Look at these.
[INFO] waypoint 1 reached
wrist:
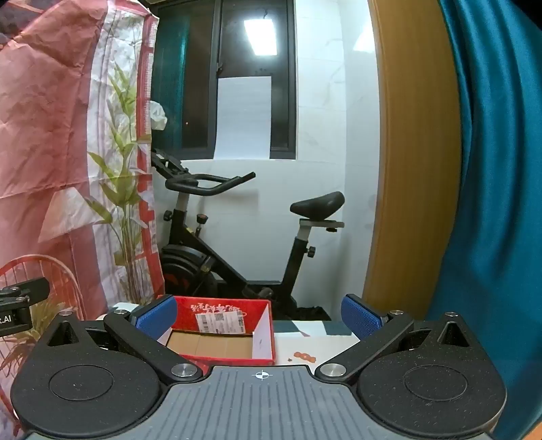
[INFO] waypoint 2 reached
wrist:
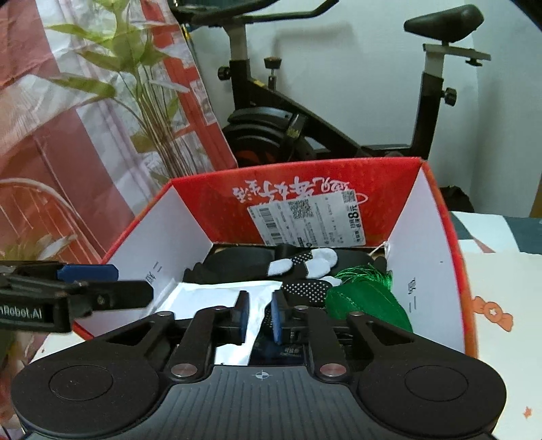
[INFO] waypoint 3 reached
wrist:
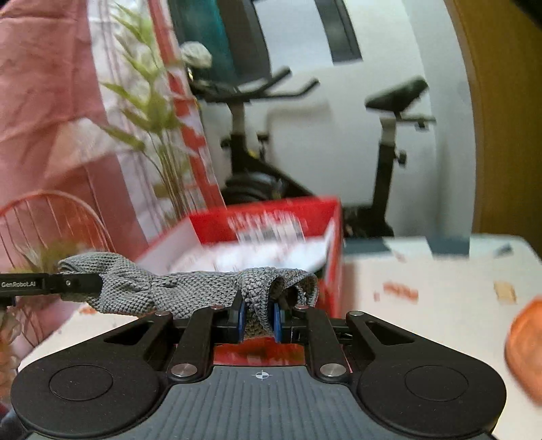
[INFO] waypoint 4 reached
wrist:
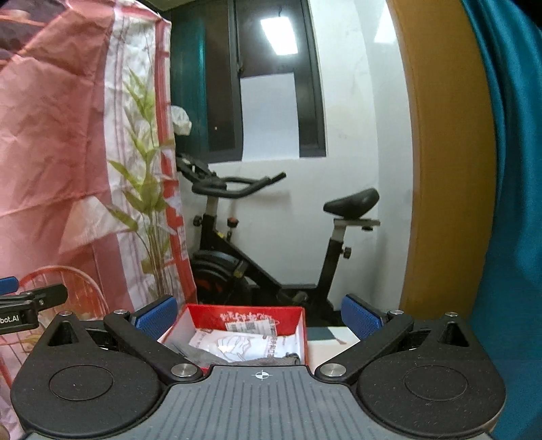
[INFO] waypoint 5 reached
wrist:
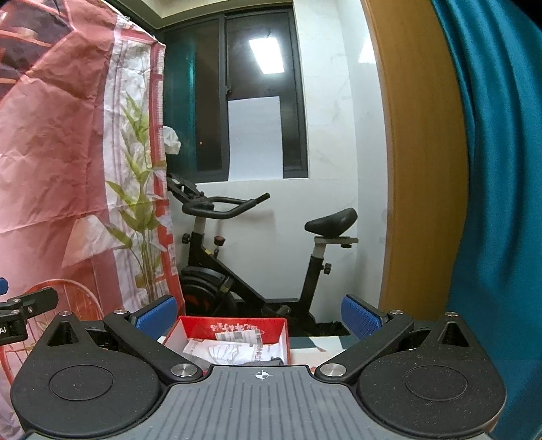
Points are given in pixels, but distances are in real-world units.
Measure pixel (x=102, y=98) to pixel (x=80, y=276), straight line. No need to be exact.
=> The estimated distance from pixel (x=80, y=276) to pixel (x=102, y=98) is 55 cm.
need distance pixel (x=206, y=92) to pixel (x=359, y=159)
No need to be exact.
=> The vector from pixel (x=206, y=92) to pixel (x=359, y=159) has a length of 107 cm.
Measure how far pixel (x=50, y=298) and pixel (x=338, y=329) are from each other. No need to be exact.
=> The segment joining pixel (x=50, y=298) and pixel (x=338, y=329) has a length of 147 cm.
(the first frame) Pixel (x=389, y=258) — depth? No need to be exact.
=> From where the picture was taken, pixel (x=389, y=258) is about 76 cm away.
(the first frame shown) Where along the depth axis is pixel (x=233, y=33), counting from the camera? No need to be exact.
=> The z-distance from the camera to pixel (x=233, y=33) is 122 cm.
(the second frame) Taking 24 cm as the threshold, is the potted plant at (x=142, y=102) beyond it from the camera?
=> Yes.
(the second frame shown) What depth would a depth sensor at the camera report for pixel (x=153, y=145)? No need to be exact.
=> The depth at pixel (x=153, y=145) is 55 cm.
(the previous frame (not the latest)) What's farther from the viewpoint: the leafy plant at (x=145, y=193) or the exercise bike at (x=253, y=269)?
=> Between the leafy plant at (x=145, y=193) and the exercise bike at (x=253, y=269), the object deeper in the scene is the exercise bike.
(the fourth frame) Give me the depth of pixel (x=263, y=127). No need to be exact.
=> The image puts pixel (x=263, y=127) at a depth of 136 cm.
